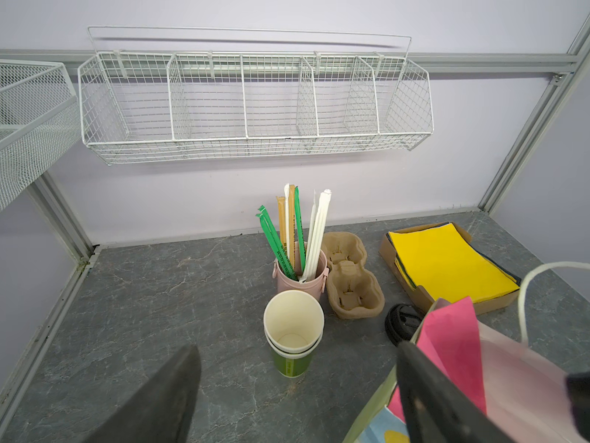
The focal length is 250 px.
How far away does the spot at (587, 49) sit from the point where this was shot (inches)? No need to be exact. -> 22 in
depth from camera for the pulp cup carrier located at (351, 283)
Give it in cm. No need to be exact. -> 53 cm
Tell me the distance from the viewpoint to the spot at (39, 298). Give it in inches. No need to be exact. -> 20 in
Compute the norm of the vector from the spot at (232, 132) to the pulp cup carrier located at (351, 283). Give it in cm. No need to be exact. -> 40 cm
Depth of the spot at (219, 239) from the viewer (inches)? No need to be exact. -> 26 in
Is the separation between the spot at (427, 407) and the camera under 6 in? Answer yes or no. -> yes
